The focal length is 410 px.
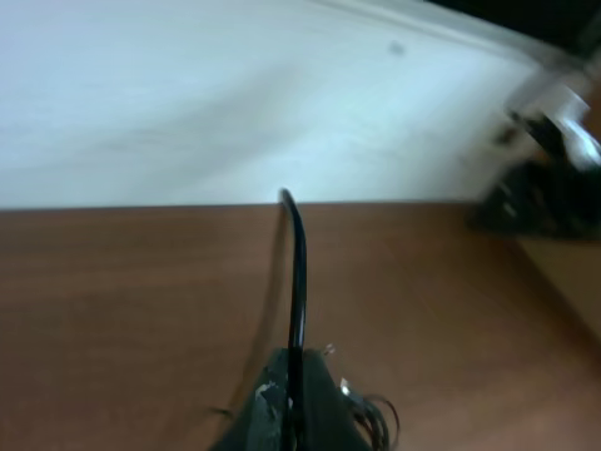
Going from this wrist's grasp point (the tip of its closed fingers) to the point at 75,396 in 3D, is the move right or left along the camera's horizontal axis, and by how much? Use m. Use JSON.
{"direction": "left", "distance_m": 0.246}

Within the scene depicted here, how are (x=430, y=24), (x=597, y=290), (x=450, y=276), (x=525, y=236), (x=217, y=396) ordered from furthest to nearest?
(x=597, y=290) > (x=450, y=276) > (x=430, y=24) > (x=217, y=396) > (x=525, y=236)

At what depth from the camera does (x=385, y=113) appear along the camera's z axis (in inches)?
27.55

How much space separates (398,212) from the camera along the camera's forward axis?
92.5 centimetres

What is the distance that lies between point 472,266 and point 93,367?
755 millimetres

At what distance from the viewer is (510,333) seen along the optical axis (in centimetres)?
78.8

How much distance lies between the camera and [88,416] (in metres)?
0.436

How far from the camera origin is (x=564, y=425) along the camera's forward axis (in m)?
0.681

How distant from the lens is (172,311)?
555mm

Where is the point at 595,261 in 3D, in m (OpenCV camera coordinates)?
(0.659, 0.079, 0.894)

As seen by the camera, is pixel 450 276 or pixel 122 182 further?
pixel 450 276

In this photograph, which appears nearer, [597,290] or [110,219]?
[110,219]

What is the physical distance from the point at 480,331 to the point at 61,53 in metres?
0.780

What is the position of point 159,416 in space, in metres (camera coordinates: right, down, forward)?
(-0.160, 0.217, 0.461)

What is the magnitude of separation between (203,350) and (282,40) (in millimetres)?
414

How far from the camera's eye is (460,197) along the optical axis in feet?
3.439

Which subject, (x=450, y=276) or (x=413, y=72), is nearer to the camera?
(x=413, y=72)

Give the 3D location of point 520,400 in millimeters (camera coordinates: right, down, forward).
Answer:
(373, 296, 681)

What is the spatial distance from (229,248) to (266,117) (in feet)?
0.715

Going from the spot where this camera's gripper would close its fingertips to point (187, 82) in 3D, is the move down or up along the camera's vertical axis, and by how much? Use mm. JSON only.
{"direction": "up", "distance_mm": 216}

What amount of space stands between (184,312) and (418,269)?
471 millimetres

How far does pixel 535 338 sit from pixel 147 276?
74.1 cm

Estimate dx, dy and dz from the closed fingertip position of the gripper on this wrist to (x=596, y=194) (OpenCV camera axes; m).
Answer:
(0.257, -0.060, 0.251)

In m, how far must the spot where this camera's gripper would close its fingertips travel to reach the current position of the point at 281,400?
0.027

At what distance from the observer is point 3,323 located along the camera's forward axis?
1.525 feet

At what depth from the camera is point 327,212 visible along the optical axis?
0.828 metres

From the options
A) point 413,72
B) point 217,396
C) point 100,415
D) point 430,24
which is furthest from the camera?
point 413,72
